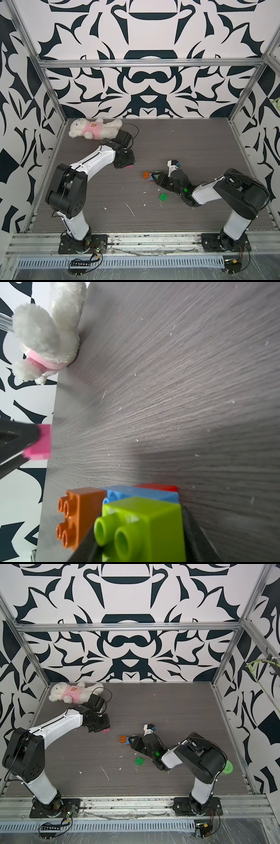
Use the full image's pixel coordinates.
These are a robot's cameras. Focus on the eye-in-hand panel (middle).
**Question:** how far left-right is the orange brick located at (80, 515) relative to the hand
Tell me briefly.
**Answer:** Probably 41 mm to the left.

